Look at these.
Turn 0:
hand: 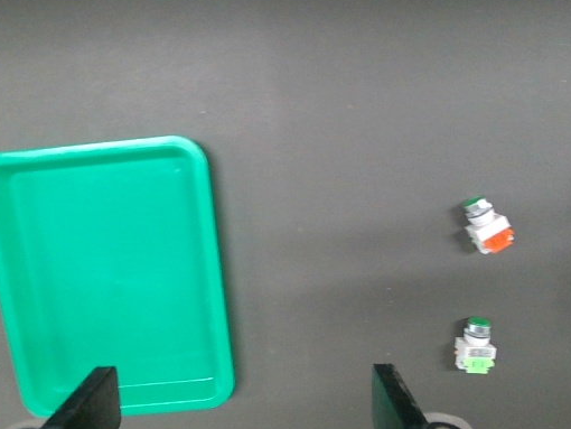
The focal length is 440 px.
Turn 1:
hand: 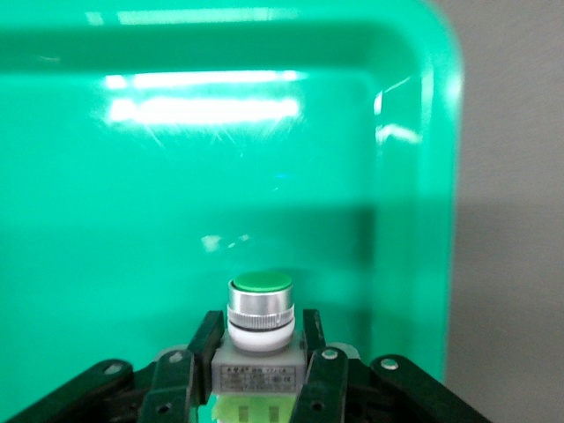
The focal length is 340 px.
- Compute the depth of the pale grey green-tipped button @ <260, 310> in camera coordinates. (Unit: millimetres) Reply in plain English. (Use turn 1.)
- From the lens, the pale grey green-tipped button @ <260, 310> is about 130 millimetres away.
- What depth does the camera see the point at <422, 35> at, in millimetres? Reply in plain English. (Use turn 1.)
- The z-distance from the camera to the point at <422, 35> is 127 millimetres.
